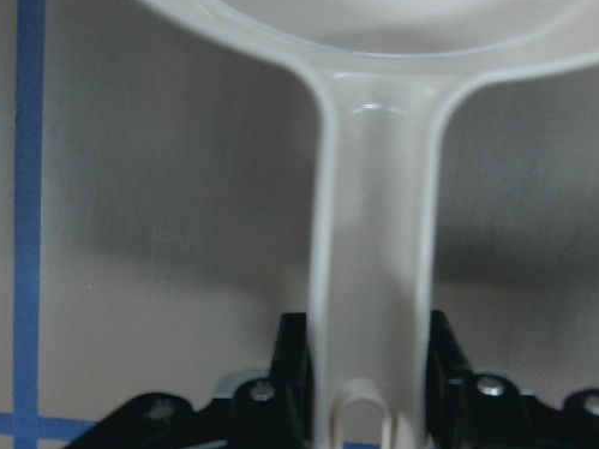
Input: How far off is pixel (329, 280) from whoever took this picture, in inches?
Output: 6.2 inches
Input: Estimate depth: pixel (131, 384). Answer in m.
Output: 0.223 meters
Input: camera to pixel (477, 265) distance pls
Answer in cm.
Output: 21.2 centimeters
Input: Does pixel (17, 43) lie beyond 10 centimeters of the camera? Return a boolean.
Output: true
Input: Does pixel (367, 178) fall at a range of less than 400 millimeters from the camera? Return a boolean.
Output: true
